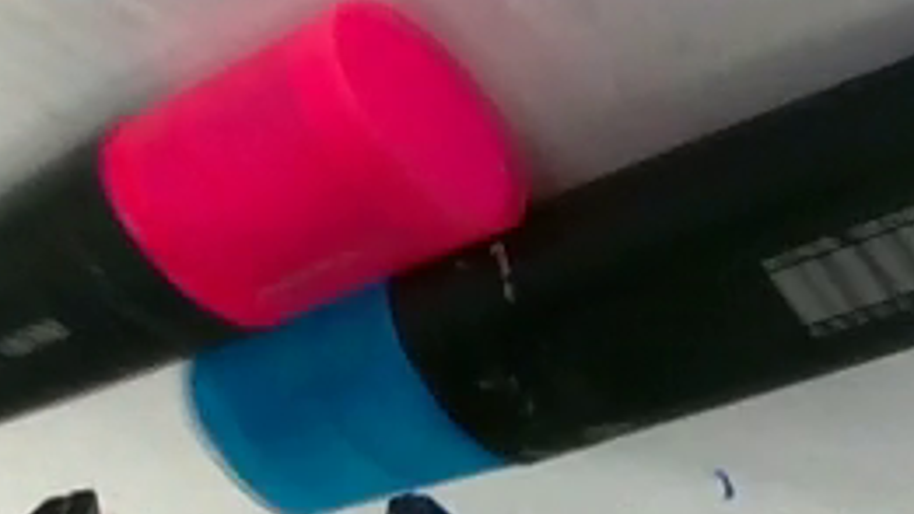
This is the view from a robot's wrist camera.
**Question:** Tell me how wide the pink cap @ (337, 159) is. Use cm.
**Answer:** 2.4 cm

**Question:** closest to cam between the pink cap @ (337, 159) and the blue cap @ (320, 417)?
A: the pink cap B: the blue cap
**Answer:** A

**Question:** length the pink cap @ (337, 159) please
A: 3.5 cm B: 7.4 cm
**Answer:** A

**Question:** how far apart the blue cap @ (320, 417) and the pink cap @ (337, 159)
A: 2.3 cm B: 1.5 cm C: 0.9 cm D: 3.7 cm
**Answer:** D

